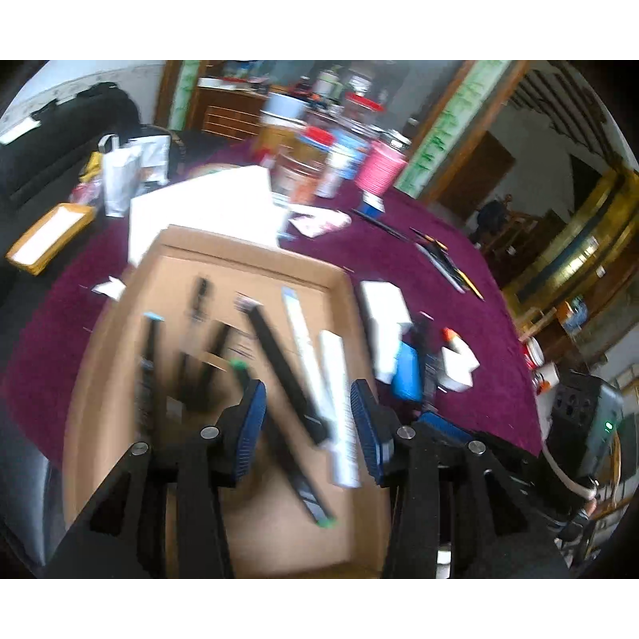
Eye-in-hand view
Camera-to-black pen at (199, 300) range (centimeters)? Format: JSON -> {"value_cm": 20.6}
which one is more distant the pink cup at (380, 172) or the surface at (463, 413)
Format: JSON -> {"value": "pink cup at (380, 172)"}
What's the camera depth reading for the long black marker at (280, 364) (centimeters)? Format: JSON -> {"value_cm": 19.9}
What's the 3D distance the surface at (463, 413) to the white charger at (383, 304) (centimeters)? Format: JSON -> {"value_cm": 19.2}
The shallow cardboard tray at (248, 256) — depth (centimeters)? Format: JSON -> {"value_cm": 24.0}
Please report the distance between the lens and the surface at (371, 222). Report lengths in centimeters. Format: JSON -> {"value_cm": 44.8}
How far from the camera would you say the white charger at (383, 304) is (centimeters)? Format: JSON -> {"value_cm": 28.0}
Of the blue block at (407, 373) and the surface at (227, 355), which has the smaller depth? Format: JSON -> {"value": "surface at (227, 355)"}
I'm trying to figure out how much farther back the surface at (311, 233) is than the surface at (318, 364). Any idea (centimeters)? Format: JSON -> {"value_cm": 12.1}
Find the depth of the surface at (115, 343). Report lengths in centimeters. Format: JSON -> {"value_cm": 14.4}
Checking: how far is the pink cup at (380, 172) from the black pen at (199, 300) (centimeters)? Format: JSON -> {"value_cm": 52.5}
